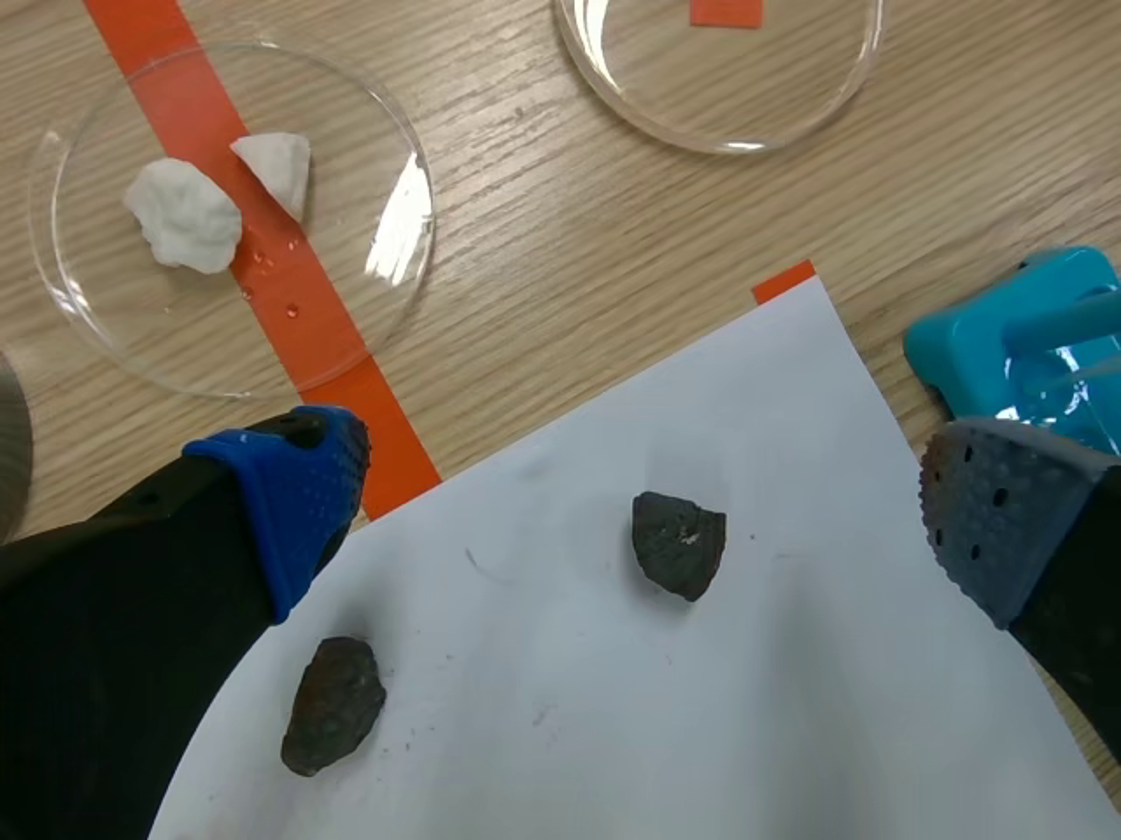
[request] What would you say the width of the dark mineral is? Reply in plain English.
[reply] Something like 23 millimeters.
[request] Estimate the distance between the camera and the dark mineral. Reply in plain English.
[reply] 160 millimeters or so.
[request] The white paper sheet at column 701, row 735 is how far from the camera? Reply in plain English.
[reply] It's 175 millimeters away.
